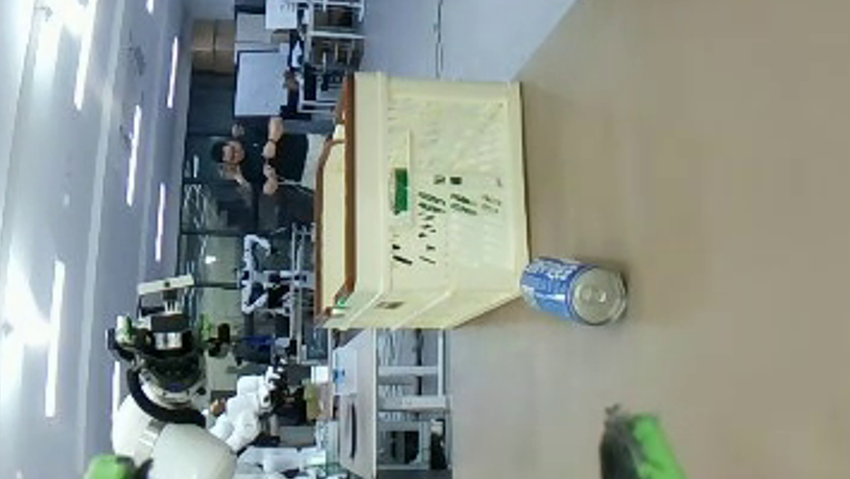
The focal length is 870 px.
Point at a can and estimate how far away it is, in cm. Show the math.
Position in the image: (575, 290)
Opposite edges: (567, 316), (581, 261)
Apparent size = √((581 − 567)² + (316 − 261)²) = 57 px
Physical size ≈ 4.5 cm
Depth = focal length × physical size / apparent size = 870 × 4.5 / 57 = 68.7 cm
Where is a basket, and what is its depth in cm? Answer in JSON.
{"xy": [422, 171], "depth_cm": 85.4}
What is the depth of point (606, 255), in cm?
70.7
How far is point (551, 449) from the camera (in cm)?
80.8
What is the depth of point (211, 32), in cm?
473.4
